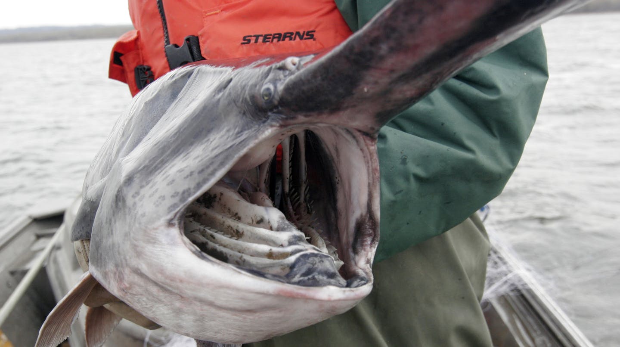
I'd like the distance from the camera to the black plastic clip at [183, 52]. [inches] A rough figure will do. 33
